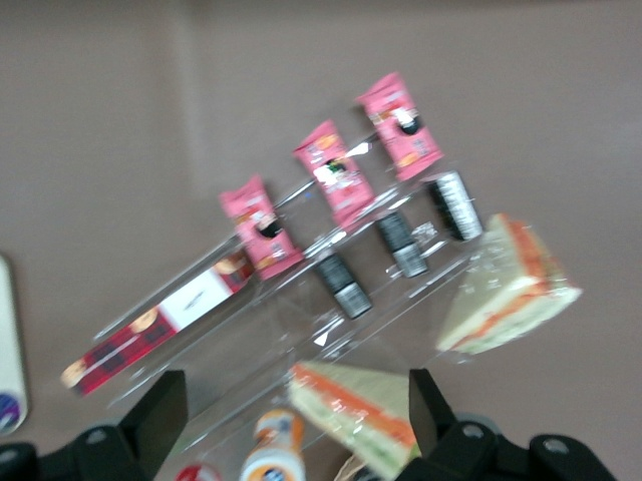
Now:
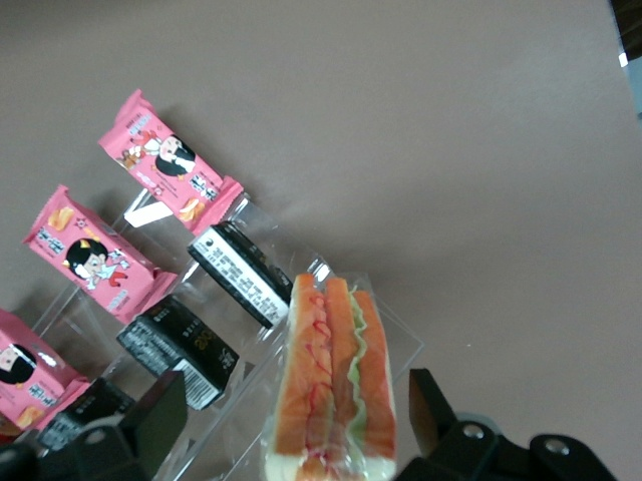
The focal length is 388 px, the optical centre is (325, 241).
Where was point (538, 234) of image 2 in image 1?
[614, 246]
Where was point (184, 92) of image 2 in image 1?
[405, 79]
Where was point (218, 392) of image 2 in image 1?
[425, 269]
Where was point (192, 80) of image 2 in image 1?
[413, 73]
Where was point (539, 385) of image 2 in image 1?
[582, 352]
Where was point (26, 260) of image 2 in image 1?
[267, 163]
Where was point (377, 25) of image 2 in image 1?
[549, 69]
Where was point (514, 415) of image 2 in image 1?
[558, 368]
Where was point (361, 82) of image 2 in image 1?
[526, 106]
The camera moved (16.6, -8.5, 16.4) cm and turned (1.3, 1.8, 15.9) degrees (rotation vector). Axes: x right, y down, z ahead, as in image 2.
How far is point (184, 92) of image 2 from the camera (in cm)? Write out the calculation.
In image 1: (405, 79)
Lens distortion: small
Without the rotation = (405, 79) rotated by (-1.3, -1.8, -15.9) degrees = (346, 76)
Parallax in x = 346 - 184 = 162 px
Pixels from centre = 346 - 325 = 21 px
Depth = (focal length × move right - pixels from centre × move ahead) / parallax = (388 × 16.6 - 21 × 16.4) / 162 = (6440.8 - 344.4) / 162 = 6096.4 / 162 = 37.6 cm
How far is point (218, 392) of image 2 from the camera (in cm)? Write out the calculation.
In image 1: (425, 269)
Lens distortion: small
Without the rotation = (425, 269) rotated by (-1.3, -1.8, -15.9) degrees = (417, 251)
Parallax in x = 417 - 218 = 199 px
Pixels from centre = 417 - 325 = 92 px
Depth = (focal length × move right - pixels from centre × move ahead) / parallax = (388 × 16.6 - 92 × 16.4) / 199 = (6440.8 - 1508.8) / 199 = 4932 / 199 = 24.8 cm
